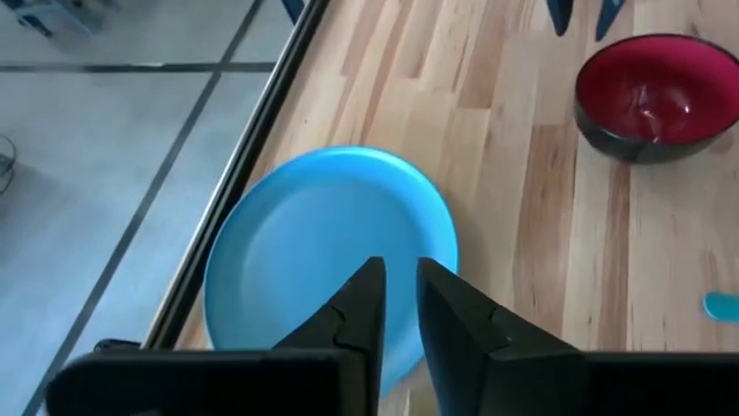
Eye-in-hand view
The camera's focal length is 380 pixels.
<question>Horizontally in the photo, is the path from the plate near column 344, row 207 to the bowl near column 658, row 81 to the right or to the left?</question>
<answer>right</answer>
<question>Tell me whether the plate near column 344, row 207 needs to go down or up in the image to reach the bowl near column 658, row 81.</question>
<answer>up</answer>
